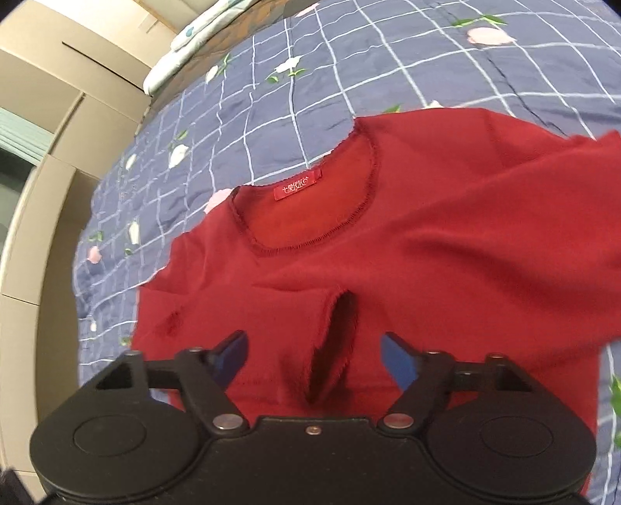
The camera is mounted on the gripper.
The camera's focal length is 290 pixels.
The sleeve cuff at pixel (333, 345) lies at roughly 187 mm from the camera.
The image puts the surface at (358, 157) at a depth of 246 mm.
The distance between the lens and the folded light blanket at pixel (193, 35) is 773 mm.
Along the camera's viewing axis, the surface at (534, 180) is 145 mm out.
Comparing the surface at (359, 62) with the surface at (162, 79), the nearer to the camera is the surface at (359, 62).
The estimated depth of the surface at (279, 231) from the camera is 273 mm.
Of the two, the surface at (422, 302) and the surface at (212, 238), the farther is the surface at (212, 238).
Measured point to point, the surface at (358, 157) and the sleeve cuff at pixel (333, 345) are 163 mm apart.
